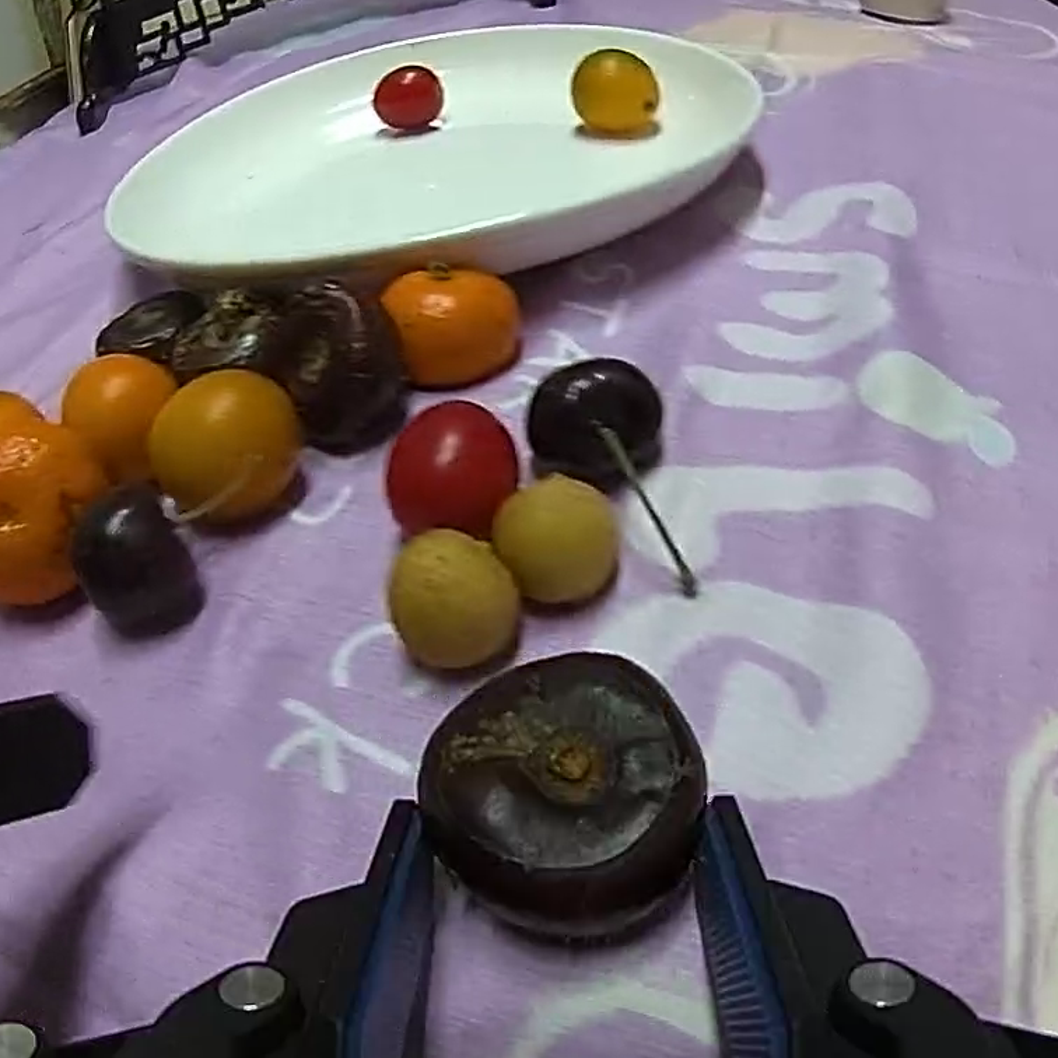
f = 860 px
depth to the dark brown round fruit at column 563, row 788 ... 0.11 m.
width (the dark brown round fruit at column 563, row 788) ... 0.04 m.
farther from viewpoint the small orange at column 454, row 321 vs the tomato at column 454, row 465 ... The small orange.
